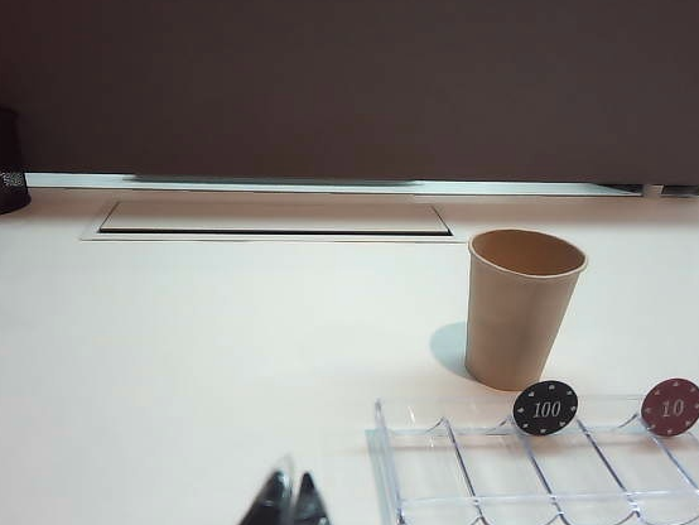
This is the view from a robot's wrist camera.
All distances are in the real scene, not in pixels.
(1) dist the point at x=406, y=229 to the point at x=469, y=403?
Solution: 11.5 in
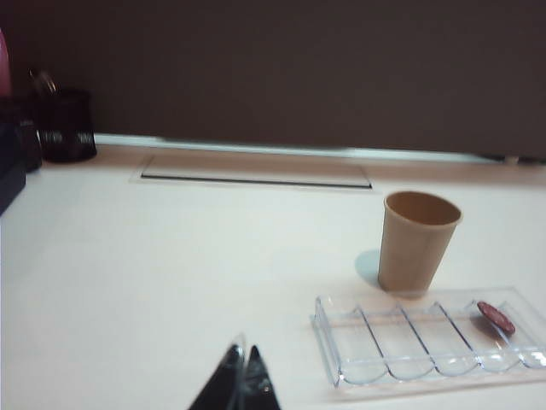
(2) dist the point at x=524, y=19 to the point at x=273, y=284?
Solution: 23.7 in
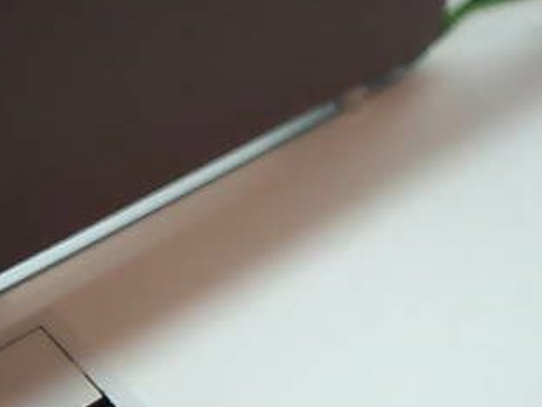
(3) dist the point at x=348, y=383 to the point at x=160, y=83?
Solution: 8.7 in
